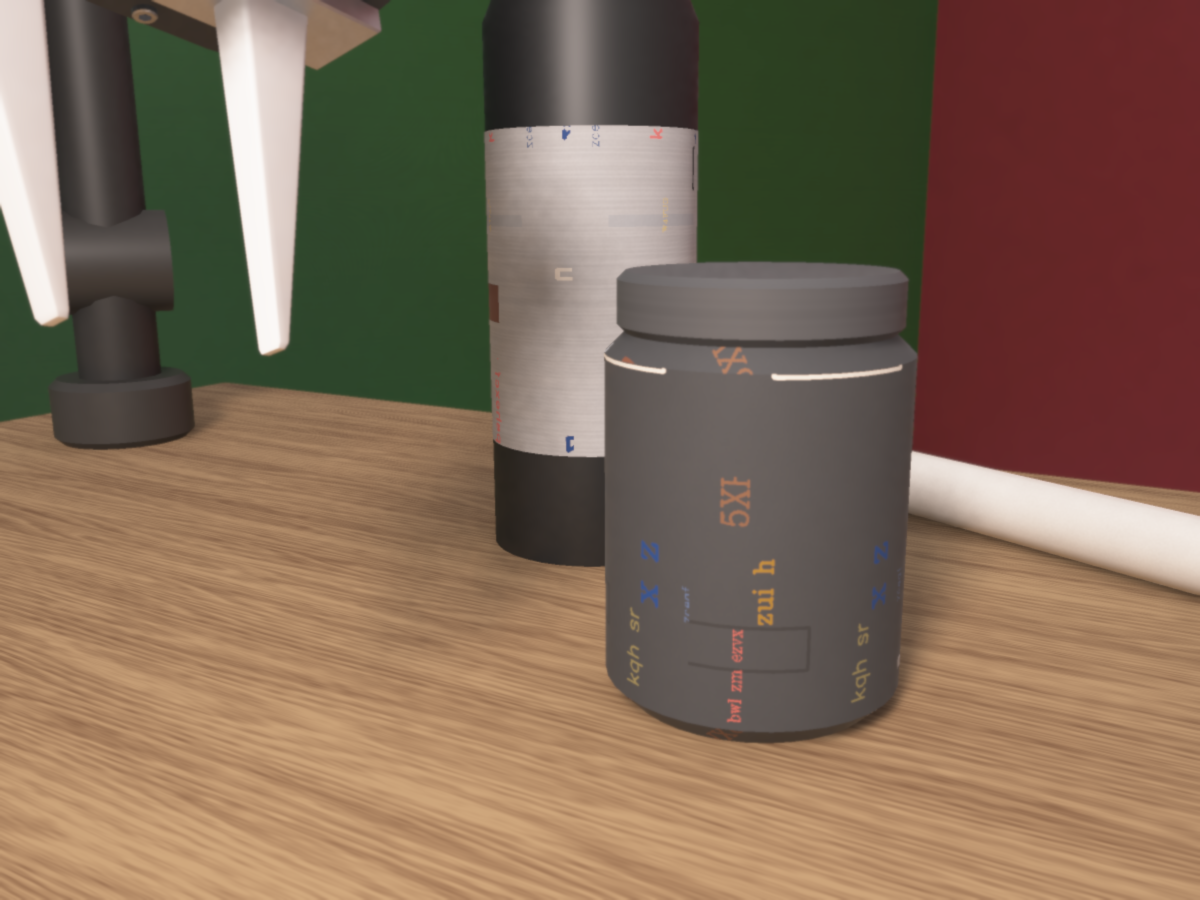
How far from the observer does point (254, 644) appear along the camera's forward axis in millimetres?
322

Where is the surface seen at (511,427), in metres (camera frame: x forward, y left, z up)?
(0.391, 0.031, 0.008)

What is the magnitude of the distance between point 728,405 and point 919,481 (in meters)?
0.217

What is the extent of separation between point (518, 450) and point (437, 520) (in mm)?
73

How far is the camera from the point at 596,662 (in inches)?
12.14

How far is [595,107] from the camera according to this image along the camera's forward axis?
0.355m

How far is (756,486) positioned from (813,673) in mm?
47

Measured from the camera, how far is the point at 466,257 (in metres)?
2.723

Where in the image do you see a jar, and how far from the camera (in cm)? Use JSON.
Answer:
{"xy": [757, 494], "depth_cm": 24.2}

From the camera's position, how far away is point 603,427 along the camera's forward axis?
0.378 m

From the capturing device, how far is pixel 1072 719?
0.896 feet

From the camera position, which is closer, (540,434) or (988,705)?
(988,705)

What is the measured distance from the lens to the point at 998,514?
0.402 meters

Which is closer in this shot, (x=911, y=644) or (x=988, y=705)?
(x=988, y=705)

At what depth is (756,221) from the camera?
10.327 feet

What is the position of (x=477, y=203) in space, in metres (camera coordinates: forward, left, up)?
(2.711, 0.302, 0.608)

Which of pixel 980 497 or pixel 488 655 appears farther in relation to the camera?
pixel 980 497

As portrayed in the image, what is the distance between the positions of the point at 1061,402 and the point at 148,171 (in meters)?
2.444
